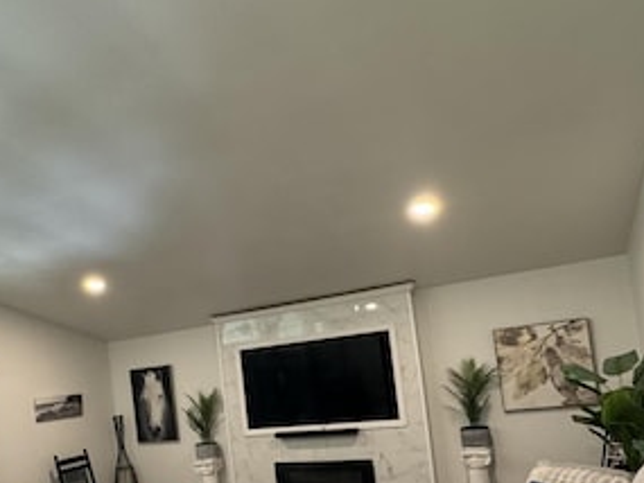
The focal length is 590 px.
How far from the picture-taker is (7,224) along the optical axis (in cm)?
378

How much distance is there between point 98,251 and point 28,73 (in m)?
1.97

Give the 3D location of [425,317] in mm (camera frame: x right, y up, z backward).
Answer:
(884, -725, -5409)

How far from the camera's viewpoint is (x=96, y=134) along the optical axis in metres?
3.01

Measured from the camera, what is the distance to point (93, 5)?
2.33 m

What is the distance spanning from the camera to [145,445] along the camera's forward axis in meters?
6.04

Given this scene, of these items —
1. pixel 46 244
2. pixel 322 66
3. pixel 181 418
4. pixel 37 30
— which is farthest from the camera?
pixel 181 418

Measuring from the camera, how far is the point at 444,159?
3.59 metres

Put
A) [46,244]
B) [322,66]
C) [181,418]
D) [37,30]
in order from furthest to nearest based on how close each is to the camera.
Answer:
1. [181,418]
2. [46,244]
3. [322,66]
4. [37,30]

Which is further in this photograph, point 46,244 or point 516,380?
point 516,380

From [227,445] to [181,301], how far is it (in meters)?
1.55

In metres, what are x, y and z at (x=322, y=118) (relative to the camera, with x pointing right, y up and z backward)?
(-0.03, 0.58, -3.15)

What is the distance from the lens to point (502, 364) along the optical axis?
511cm

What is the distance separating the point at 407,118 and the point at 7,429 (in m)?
4.31

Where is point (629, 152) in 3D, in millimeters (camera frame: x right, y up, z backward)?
(1655, 429, -3729)

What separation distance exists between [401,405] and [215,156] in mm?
2902

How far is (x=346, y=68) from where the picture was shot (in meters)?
2.85

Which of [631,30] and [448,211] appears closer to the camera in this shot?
[631,30]

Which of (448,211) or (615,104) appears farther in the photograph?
(448,211)

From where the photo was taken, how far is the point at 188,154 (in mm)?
3289

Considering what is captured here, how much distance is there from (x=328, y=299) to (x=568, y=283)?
6.39 ft

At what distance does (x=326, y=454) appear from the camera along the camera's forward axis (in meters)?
5.28

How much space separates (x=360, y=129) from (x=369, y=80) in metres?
0.38
